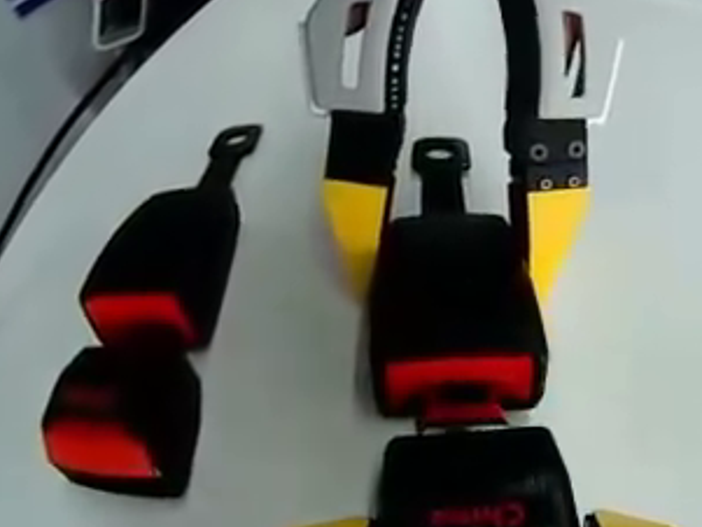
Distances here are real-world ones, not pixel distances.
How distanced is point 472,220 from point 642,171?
126 mm

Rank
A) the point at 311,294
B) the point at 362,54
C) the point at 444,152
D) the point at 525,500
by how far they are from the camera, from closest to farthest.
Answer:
1. the point at 525,500
2. the point at 362,54
3. the point at 311,294
4. the point at 444,152

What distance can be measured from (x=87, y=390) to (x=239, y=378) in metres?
0.055

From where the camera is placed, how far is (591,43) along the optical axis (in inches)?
4.92

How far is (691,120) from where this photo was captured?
258mm

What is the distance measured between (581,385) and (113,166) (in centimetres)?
29.4

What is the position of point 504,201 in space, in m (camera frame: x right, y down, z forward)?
(0.070, -0.029, 0.219)

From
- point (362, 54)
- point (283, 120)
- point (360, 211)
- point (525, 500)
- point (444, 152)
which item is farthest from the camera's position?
point (283, 120)

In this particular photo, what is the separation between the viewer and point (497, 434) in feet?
0.405

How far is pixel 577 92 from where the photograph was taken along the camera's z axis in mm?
131

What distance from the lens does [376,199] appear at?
0.511 feet

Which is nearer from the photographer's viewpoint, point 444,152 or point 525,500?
point 525,500

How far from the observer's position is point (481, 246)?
157 mm

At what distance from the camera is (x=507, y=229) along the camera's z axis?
0.162 m

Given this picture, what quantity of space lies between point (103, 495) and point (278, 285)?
4.17 inches

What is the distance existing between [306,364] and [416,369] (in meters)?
0.051

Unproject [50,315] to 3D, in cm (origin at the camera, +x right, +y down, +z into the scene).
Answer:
(-14.9, 2.1, 20.9)

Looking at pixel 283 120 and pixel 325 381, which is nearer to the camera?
pixel 325 381

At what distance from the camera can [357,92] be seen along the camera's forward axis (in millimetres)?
143

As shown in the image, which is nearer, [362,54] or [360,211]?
[362,54]

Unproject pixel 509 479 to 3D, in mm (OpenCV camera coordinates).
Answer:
(38, 54, 110)

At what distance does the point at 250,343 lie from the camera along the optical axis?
18.0 centimetres

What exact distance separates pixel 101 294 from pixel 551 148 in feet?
0.521
